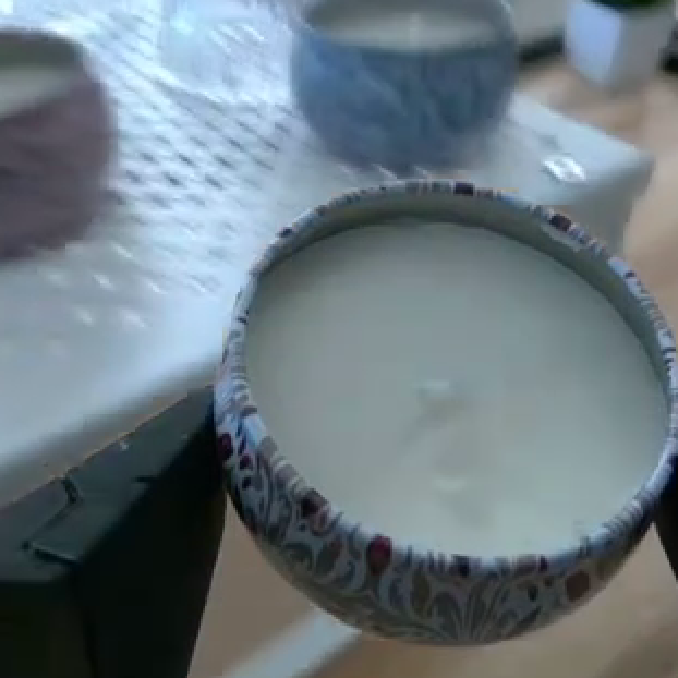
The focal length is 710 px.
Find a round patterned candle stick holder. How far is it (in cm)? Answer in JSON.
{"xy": [421, 594], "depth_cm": 7.1}
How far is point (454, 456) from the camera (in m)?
0.083
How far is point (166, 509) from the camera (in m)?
0.082
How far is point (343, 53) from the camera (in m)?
0.169
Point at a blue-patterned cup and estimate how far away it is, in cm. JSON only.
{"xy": [402, 64], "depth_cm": 17.0}
